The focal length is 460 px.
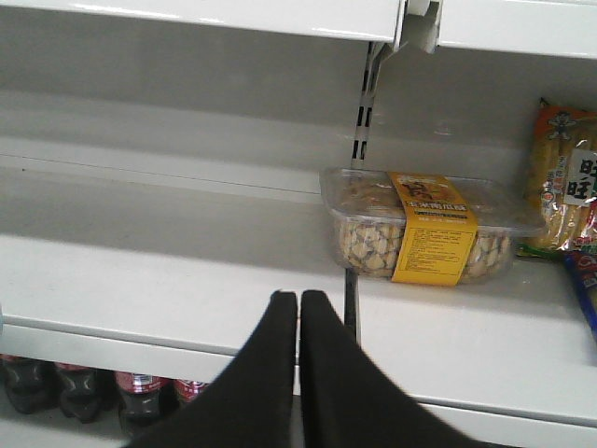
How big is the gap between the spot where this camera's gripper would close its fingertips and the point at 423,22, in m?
0.227

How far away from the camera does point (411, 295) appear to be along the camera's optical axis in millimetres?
506

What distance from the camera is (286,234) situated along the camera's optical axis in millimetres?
618

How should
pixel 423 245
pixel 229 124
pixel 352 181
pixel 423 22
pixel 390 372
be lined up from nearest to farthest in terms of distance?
pixel 423 22
pixel 390 372
pixel 423 245
pixel 352 181
pixel 229 124

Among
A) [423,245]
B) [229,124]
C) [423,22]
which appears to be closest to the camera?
[423,22]

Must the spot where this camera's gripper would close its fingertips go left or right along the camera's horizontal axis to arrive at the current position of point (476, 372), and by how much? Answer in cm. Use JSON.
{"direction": "right", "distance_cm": 15.7}

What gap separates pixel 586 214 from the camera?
0.590 meters

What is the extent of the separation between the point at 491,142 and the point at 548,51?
0.422 metres

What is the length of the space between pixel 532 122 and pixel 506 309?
0.917 feet

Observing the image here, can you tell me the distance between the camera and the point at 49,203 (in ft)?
2.120

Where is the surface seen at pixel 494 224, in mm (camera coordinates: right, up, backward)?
(205, -15, -483)

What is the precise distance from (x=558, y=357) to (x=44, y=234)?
0.580 m

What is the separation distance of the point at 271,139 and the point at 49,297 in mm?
366

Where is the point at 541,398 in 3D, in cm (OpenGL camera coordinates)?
(20.4, -15.7, -38.9)

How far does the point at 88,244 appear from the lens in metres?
0.558

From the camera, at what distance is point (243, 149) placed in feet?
2.311

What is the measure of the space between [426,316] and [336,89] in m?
0.338

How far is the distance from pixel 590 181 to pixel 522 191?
0.288 ft

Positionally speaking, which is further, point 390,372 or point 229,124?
point 229,124

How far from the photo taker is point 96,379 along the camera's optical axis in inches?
25.92

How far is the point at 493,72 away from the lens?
613 mm

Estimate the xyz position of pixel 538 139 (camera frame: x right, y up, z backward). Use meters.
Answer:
(0.317, 0.093, -0.610)

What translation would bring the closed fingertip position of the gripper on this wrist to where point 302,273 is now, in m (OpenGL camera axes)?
(0.006, -0.043, -0.408)

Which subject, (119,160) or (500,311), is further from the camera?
(119,160)

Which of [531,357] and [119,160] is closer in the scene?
[531,357]

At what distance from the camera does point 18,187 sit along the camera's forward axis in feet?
2.256

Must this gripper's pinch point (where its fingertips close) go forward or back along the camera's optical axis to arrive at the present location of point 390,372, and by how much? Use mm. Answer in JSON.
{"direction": "forward", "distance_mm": 276}
